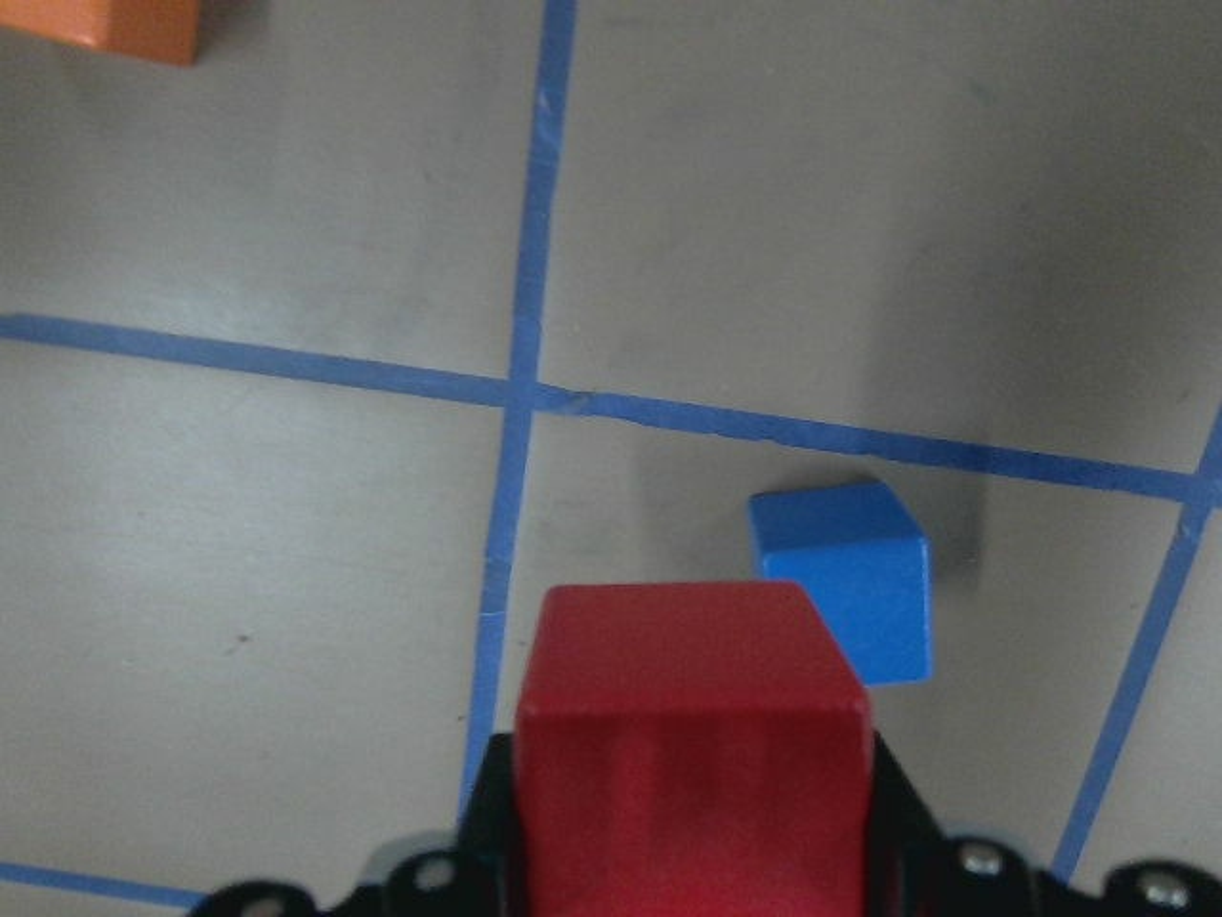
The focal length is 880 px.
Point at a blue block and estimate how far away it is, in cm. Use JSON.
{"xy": [846, 543], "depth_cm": 26.0}
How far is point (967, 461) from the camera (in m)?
0.30
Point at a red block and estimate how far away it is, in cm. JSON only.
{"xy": [694, 746], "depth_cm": 12.0}
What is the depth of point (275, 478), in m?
0.31
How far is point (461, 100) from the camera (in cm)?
27.3
